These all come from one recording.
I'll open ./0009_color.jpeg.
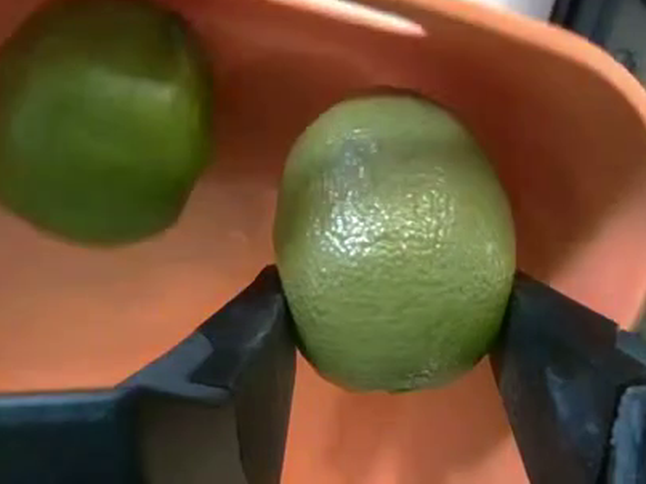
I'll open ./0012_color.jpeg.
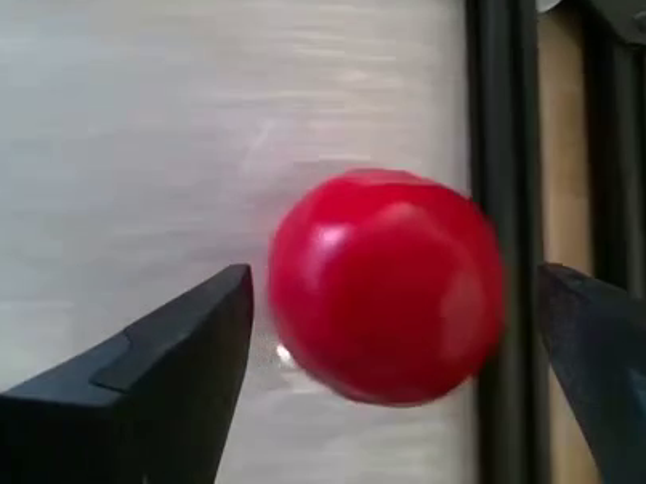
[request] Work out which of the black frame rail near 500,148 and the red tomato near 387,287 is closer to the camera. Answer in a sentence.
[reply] It looks like the red tomato is nearer.
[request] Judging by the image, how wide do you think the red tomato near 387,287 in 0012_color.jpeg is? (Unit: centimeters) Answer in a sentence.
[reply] It measures about 6.4 cm.
